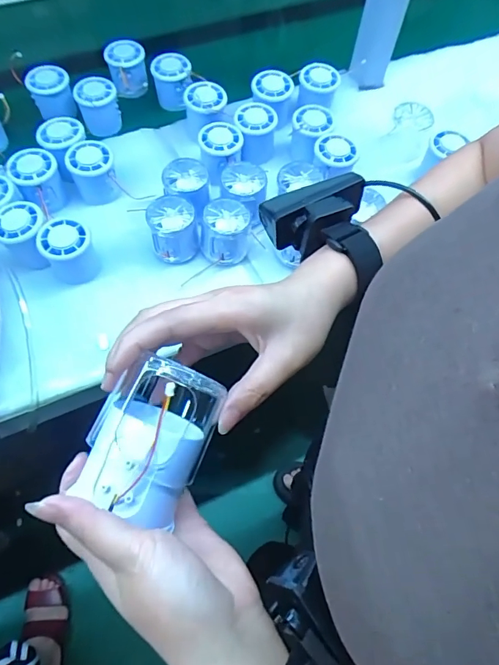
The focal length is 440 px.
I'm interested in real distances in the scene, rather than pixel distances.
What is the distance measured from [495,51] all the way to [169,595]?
91.3 centimetres

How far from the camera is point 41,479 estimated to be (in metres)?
1.01

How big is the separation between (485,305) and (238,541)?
3.259ft

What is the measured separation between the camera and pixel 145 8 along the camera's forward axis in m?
0.84

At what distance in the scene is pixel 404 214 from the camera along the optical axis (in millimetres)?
301

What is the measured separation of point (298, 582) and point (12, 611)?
1.15 metres

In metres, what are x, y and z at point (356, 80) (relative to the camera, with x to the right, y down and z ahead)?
(0.163, -0.382, 0.663)

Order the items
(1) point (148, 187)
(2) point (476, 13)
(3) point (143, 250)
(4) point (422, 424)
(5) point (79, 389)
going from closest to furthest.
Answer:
(4) point (422, 424) → (5) point (79, 389) → (3) point (143, 250) → (1) point (148, 187) → (2) point (476, 13)

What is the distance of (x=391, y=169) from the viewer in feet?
2.05

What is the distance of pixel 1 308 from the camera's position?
49.5 centimetres

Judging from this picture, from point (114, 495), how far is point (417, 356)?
0.491 ft

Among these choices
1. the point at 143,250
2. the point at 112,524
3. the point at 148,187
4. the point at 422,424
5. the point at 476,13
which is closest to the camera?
the point at 422,424

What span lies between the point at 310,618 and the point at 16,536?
3.642 feet

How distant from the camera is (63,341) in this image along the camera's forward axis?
492 mm

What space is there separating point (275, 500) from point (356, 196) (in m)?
0.92

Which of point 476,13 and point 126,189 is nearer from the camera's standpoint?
point 126,189

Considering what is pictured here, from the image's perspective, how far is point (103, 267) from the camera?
1.670ft

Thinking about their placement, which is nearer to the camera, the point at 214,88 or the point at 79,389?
the point at 79,389

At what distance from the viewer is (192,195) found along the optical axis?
503 millimetres

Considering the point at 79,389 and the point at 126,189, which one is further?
the point at 126,189

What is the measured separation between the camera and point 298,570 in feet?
0.76

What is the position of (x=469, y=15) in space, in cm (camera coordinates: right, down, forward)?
(48.3, -69.5, 95.9)

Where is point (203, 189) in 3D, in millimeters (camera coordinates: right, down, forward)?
(-54, -166, 509)
